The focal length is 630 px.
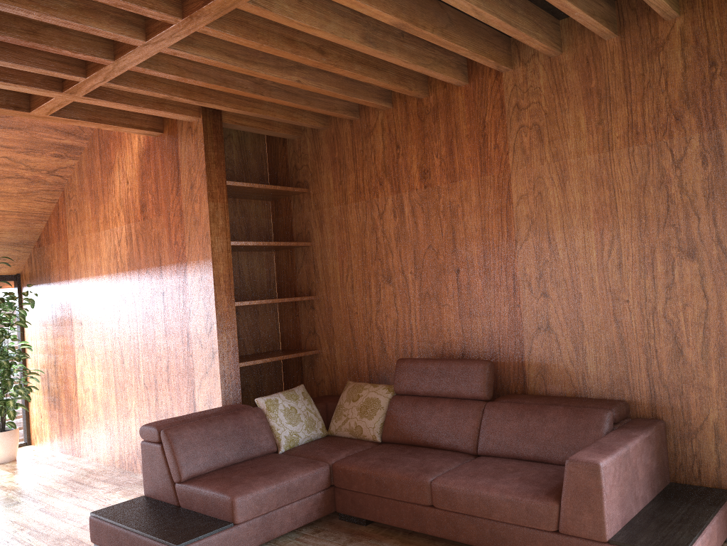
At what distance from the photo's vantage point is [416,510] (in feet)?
9.53

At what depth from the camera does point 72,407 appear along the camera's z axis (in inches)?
202

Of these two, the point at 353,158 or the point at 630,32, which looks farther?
the point at 353,158

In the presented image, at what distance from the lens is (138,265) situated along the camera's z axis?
4.37 metres

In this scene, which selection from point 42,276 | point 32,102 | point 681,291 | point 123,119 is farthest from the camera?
point 42,276

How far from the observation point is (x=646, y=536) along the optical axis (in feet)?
7.67

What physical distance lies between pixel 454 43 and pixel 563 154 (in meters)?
0.80

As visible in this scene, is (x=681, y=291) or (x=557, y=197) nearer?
(x=681, y=291)

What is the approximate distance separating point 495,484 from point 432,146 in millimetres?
1971

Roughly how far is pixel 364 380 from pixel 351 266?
2.50 feet

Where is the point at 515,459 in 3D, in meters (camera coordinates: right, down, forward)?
(0.68, 0.87, 3.01)

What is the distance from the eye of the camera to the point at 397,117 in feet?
12.8

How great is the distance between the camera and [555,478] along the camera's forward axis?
2672 millimetres

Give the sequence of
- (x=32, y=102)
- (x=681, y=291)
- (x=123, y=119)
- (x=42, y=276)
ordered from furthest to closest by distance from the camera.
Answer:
(x=42, y=276) → (x=123, y=119) → (x=32, y=102) → (x=681, y=291)

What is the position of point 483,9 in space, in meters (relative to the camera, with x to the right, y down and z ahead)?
(0.46, -1.11, 2.62)

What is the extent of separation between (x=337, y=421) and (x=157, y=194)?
1906 millimetres

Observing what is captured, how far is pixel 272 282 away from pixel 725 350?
3.01 meters

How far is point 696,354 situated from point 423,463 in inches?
53.2

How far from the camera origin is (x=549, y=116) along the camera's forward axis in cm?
325

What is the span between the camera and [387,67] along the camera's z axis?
346 centimetres

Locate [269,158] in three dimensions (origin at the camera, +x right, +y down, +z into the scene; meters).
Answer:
(-0.78, -0.88, 4.71)

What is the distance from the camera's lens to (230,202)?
4447mm

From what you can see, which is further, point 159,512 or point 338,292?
point 338,292
